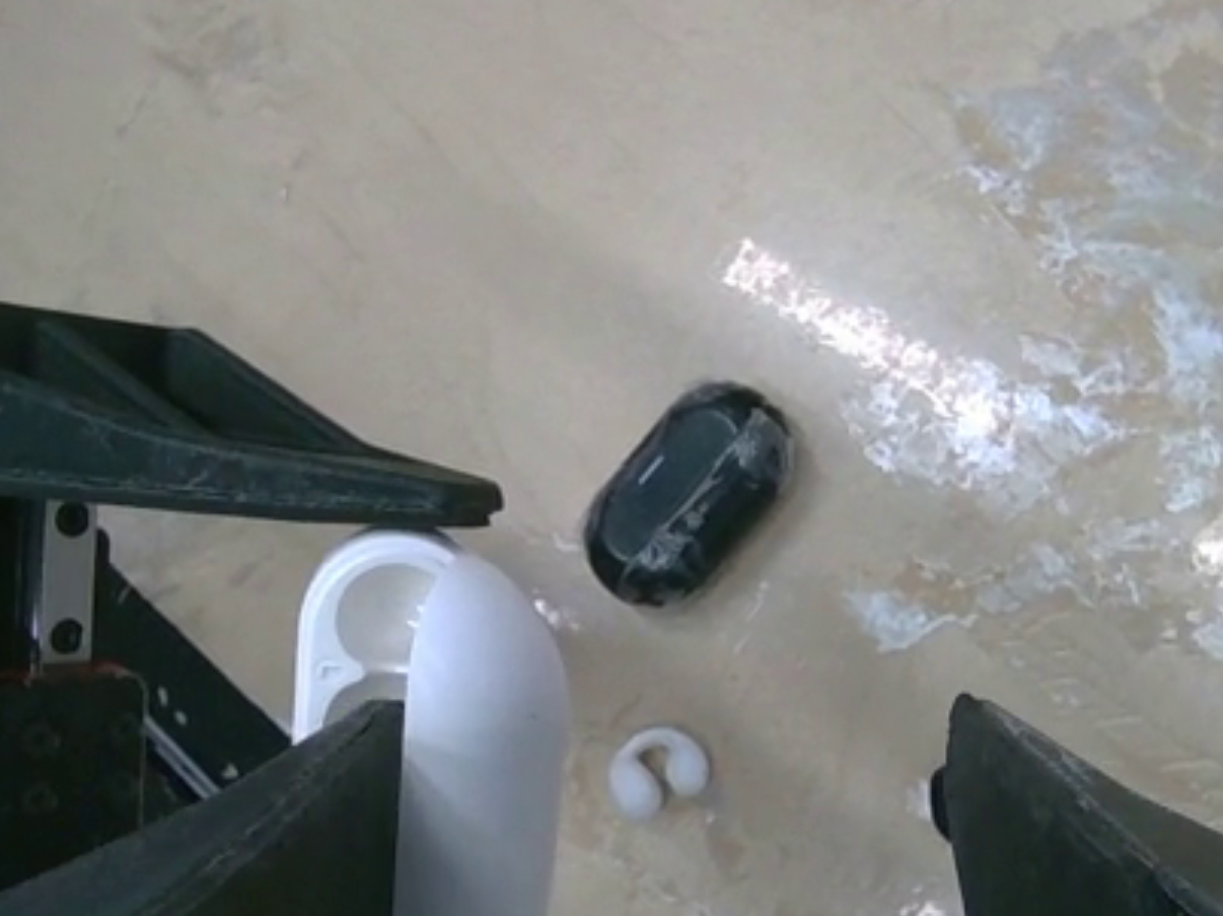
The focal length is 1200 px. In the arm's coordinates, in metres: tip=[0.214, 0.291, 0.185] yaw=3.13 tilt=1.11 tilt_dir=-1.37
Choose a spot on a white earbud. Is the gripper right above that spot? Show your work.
White earbud: at (686, 768)
Going straight down, the gripper lands at: (951, 771)
Offset right in the picture ~ -0.069 m
Offset up in the picture ~ 0.002 m
Picture right, in the arm's axes = (cos(yaw), sin(yaw)) = (cos(3.13), sin(3.13)) = (-1.000, 0.012)
Picture up, in the arm's axes = (-sin(yaw), cos(yaw)) = (-0.012, -1.000)
Move = offset right * picture right + offset up * picture up = -0.069 * (-1.000, 0.012) + 0.002 * (-0.012, -1.000) = (0.069, -0.003) m
New position = tip + move = (0.214, 0.291) + (0.069, -0.003) = (0.283, 0.288) m
Length of the move = sqrt(0.069**2 + (-0.003)**2) = 0.069 m
Lined up (within 0.02 m)? 0.069 >= 0.02, so no
